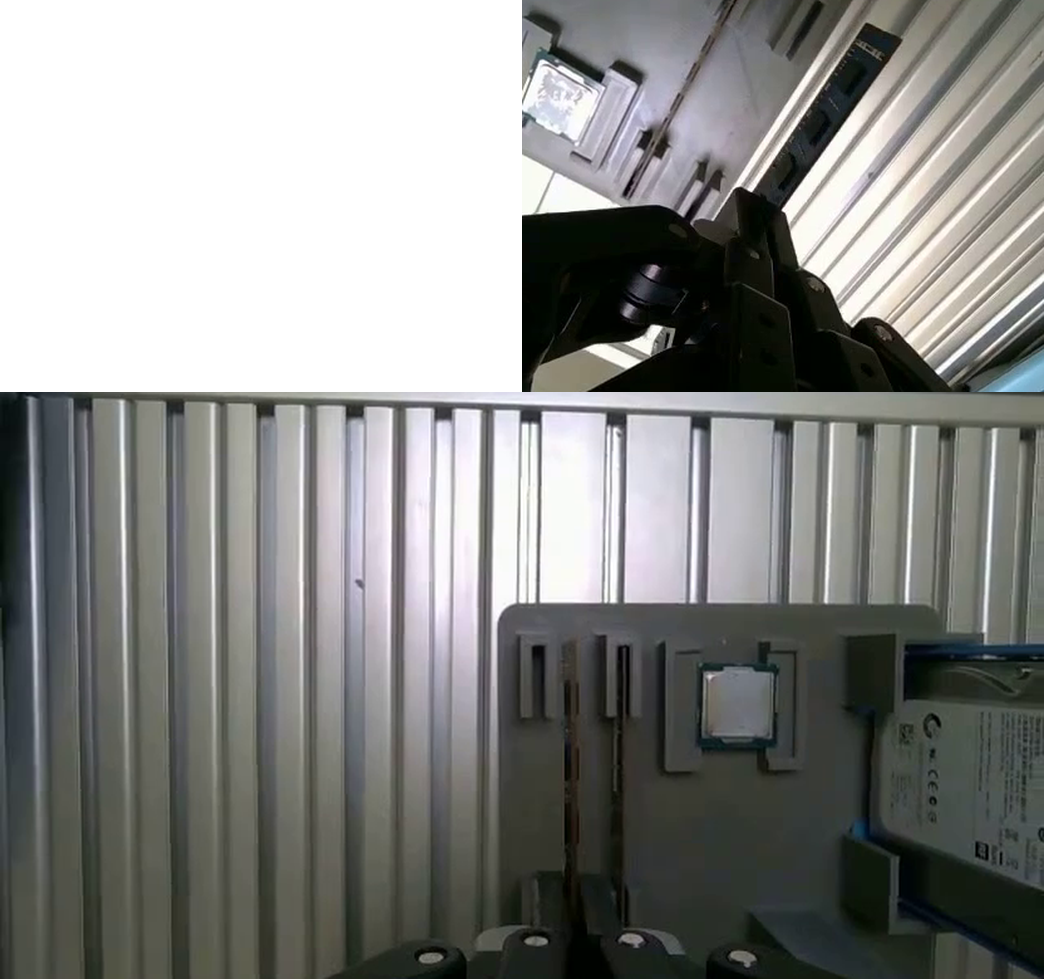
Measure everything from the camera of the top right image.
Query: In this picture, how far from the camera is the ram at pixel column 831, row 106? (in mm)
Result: 140 millimetres
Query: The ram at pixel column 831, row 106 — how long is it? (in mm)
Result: 57 millimetres
